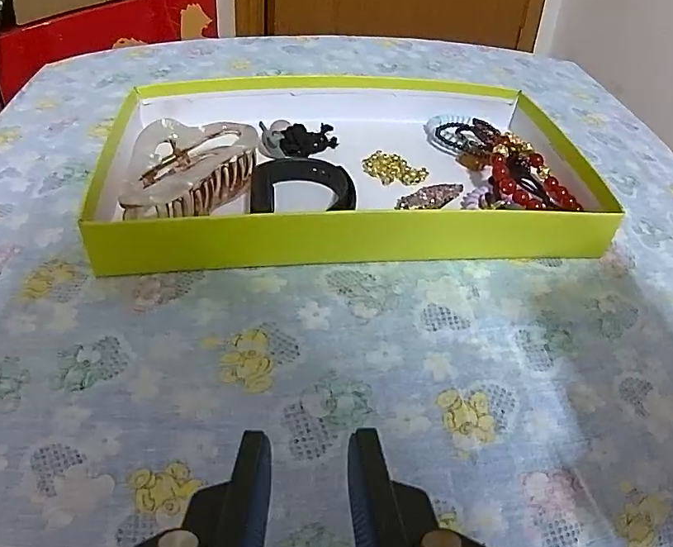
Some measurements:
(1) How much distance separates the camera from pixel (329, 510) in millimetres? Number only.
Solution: 158
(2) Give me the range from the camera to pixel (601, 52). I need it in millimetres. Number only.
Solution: 1249
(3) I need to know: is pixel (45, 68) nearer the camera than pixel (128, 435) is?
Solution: No.
